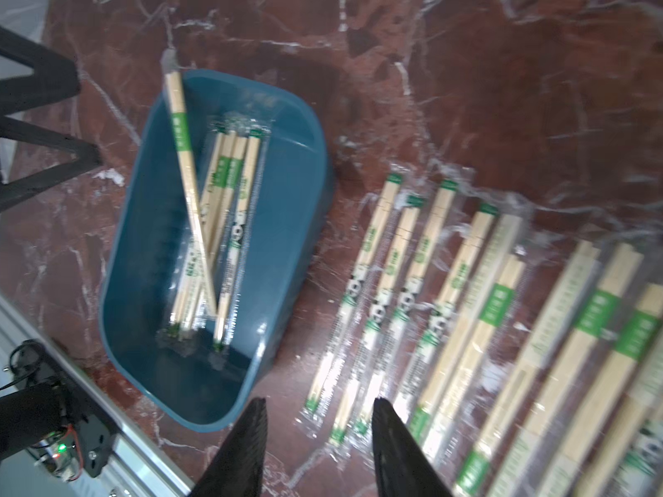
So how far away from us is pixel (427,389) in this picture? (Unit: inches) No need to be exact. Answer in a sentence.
The distance from the camera to pixel (427,389) is 9 inches.

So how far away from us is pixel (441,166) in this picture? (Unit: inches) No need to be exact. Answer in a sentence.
The distance from the camera to pixel (441,166) is 9 inches.

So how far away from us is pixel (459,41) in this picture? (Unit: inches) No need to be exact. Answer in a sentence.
The distance from the camera to pixel (459,41) is 9 inches.

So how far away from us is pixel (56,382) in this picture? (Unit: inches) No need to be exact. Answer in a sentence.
The distance from the camera to pixel (56,382) is 14 inches.

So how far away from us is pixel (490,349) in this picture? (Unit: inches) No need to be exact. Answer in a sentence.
The distance from the camera to pixel (490,349) is 8 inches.

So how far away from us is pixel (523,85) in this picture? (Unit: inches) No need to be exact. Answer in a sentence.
The distance from the camera to pixel (523,85) is 8 inches.

